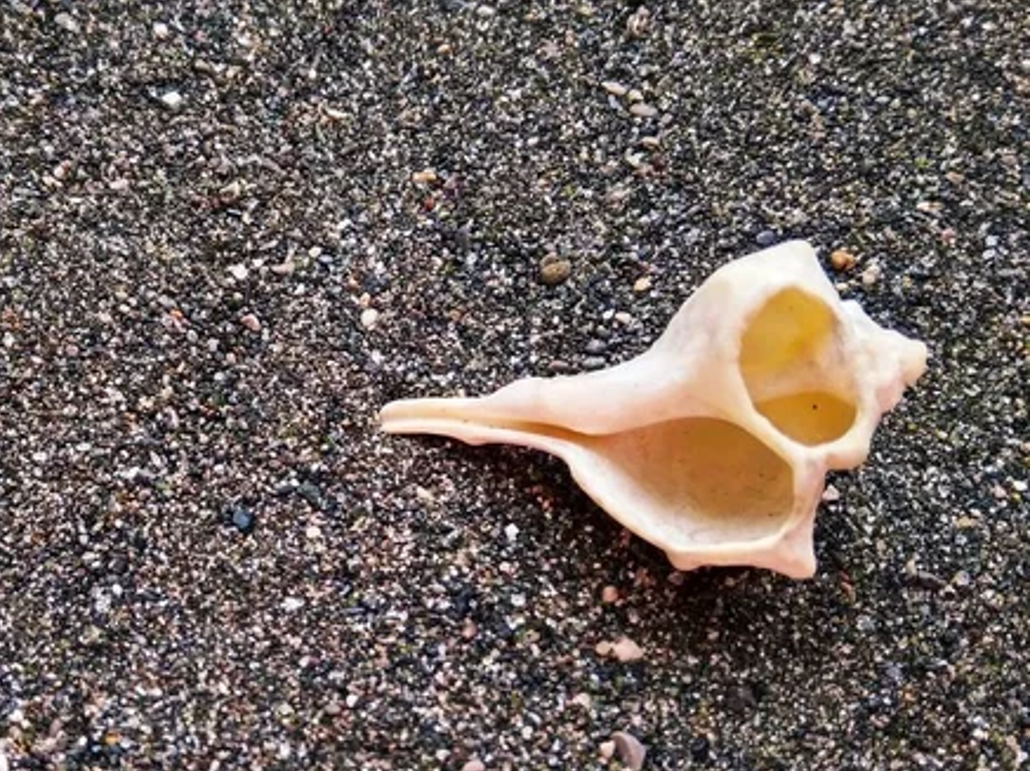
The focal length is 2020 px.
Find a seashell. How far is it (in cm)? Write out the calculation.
Pixel: (710, 416)
Endpoints: (385, 430), (922, 368)
Size in pixels = sqrt((922 - 385)**2 + (430 - 368)**2) = 541 px
Actual size ~ 6.4 cm
Distance = focal length * actual size / size in pixels = 2020 * 6.4 / 541 = 23.9 cm
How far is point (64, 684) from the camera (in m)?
0.243
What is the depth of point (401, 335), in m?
0.269
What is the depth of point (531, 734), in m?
0.242
